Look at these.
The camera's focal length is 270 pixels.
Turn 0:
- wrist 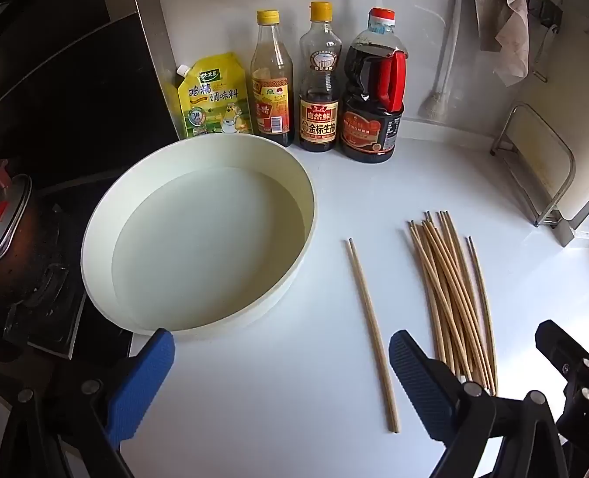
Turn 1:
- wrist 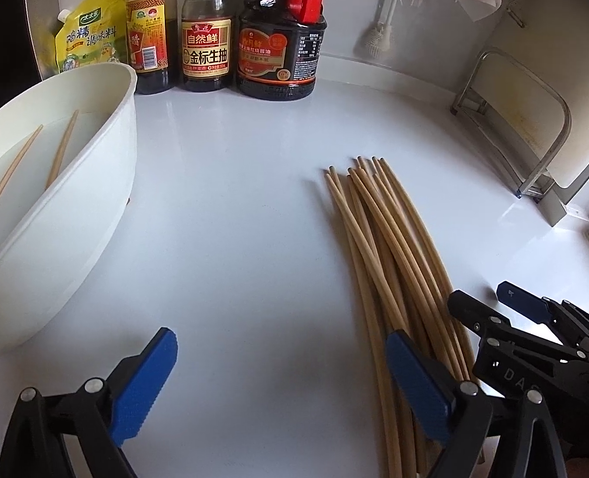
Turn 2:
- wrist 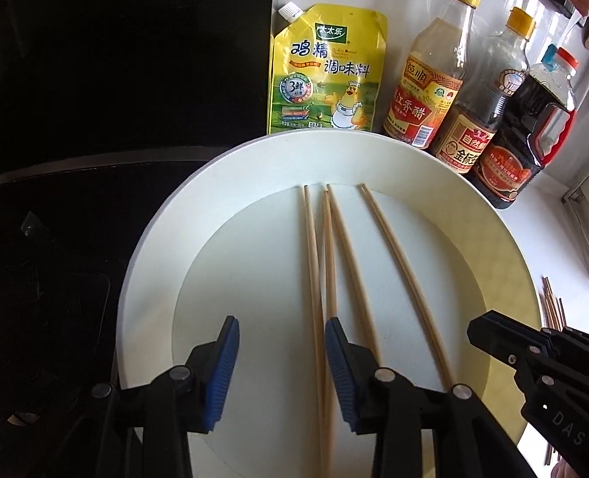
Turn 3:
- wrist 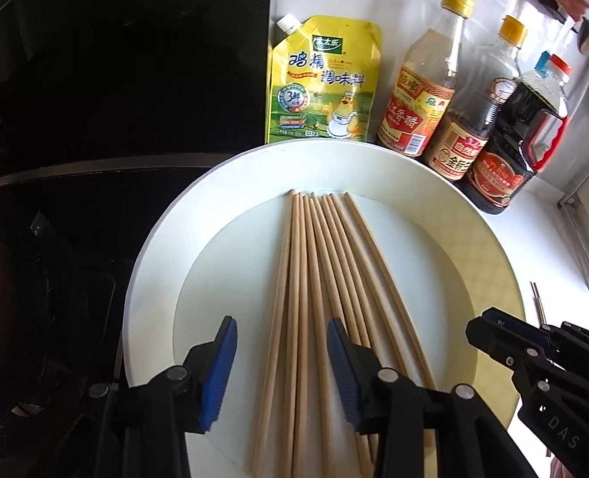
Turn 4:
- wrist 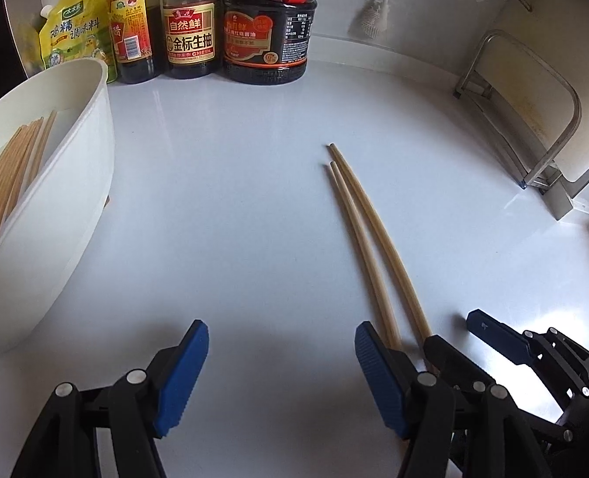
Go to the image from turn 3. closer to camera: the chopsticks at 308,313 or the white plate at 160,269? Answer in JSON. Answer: {"result": "white plate"}
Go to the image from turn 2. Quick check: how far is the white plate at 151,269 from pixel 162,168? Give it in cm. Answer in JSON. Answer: {"result_cm": 17.5}
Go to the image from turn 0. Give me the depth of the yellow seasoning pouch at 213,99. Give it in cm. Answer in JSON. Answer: {"result_cm": 41.8}
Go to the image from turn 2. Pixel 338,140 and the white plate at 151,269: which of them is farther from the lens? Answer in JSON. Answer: {"result": "pixel 338,140"}
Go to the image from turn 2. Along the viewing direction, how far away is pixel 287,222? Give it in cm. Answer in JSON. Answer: {"result_cm": 21.8}
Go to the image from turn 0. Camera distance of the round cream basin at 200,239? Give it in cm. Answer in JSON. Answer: {"result_cm": 32.1}
